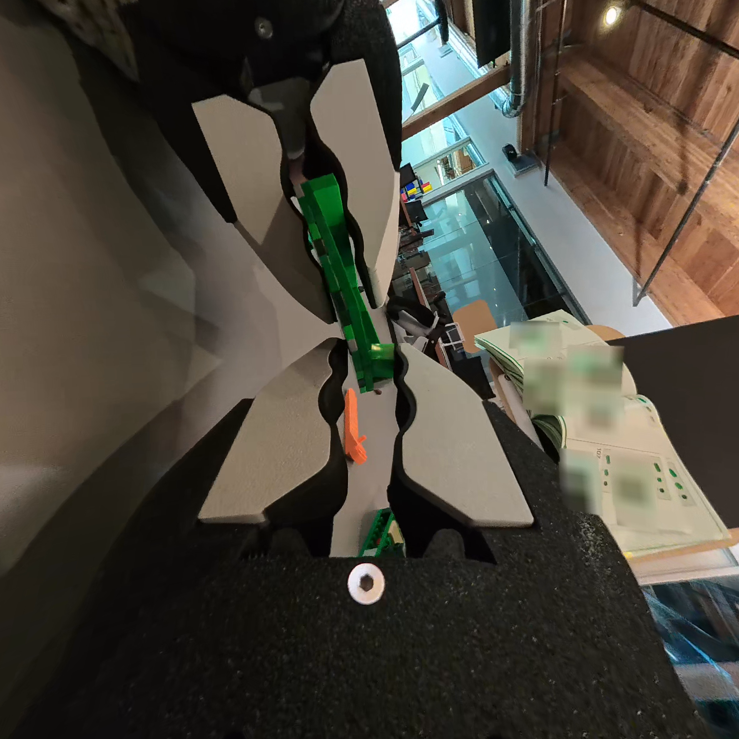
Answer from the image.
less depth (the spot at pixel (195, 234) vs the spot at pixel (282, 397)) = The spot at pixel (282, 397)
less depth (the spot at pixel (259, 452) vs the spot at pixel (708, 554)) = The spot at pixel (259, 452)
less depth (the spot at pixel (444, 384) vs the spot at pixel (290, 75)) = The spot at pixel (444, 384)
the spot at pixel (595, 182) camera distance = 422.6 cm
the spot at pixel (282, 397) to the spot at pixel (290, 75) straight line = 13.0 cm
